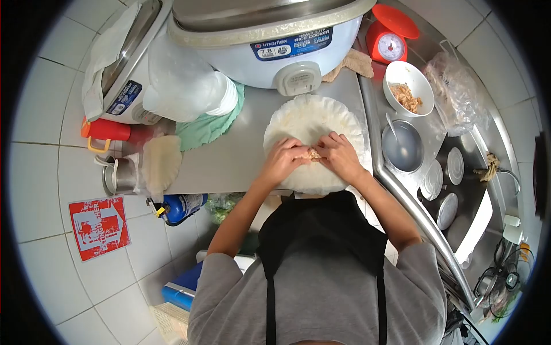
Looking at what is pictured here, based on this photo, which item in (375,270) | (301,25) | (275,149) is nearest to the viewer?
(301,25)

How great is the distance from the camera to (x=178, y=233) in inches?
36.87

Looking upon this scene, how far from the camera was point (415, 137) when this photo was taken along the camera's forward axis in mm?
398

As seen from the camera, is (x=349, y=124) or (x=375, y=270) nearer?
(x=375, y=270)

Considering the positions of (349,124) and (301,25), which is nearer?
(301,25)

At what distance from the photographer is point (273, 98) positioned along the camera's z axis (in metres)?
0.482

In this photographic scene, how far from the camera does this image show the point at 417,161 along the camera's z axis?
1.325 feet

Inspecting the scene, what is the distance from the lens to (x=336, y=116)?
42.1cm

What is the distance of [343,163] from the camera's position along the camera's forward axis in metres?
0.351

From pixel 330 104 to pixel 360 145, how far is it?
0.132m

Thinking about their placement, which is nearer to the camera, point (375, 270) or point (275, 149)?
point (375, 270)

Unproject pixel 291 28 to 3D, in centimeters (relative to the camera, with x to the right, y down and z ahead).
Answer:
(1.7, -19.5, 17.0)

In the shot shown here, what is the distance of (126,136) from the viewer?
0.552m

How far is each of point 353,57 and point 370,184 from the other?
1.186ft

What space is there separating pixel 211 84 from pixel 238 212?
29.7 centimetres

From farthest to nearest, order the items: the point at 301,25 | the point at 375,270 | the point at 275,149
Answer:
the point at 275,149 > the point at 375,270 > the point at 301,25

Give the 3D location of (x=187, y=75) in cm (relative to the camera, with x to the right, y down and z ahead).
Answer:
(-19.8, -21.9, 29.9)

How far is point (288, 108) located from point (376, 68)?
35.0 cm

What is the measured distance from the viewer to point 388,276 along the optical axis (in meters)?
0.218

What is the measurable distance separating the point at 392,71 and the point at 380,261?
56.3cm

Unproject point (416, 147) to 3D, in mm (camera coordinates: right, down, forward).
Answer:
(413, -87, 404)

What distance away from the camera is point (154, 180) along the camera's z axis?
1.560ft

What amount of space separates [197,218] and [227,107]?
1.003 metres
